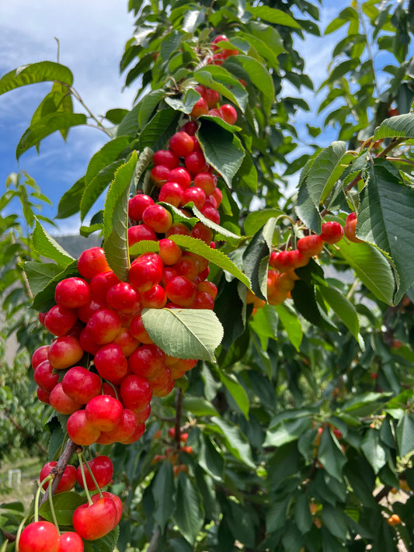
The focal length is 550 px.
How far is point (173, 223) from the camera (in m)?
0.403
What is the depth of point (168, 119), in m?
0.499
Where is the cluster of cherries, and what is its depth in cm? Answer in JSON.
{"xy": [297, 261], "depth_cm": 46.1}
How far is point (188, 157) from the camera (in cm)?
47.2
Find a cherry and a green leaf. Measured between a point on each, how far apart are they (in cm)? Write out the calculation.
Cherry: at (95, 519), depth ≈ 29.9 cm
Green leaf: at (119, 220), depth ≈ 33.2 cm
Offset in the image plane ≈ 16.8 cm
Depth offset = 33.2 - 29.9 = 3.3 cm
Distance = sqrt(offset in the image plane^2 + depth offset^2) = sqrt(16.8^2 + 3.3^2) = 17.1 cm
